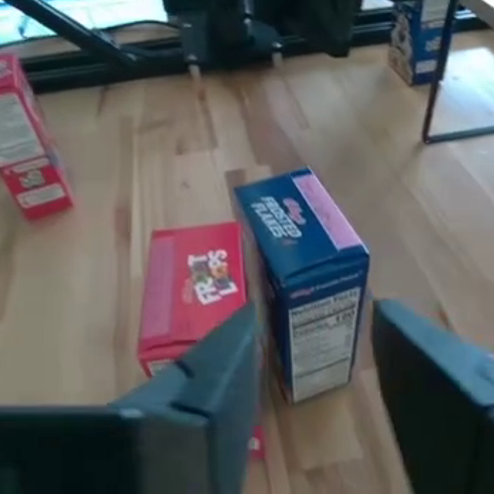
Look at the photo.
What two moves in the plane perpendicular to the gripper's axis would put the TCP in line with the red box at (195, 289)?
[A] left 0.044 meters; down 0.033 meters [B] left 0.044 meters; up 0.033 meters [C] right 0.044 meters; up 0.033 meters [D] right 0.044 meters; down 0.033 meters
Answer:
A
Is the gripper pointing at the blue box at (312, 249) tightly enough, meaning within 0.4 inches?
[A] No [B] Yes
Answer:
A
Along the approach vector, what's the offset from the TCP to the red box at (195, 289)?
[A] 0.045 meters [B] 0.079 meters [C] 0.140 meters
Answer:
B
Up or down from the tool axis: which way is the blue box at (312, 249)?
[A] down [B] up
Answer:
A
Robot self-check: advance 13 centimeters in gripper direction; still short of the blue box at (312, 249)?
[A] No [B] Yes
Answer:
A
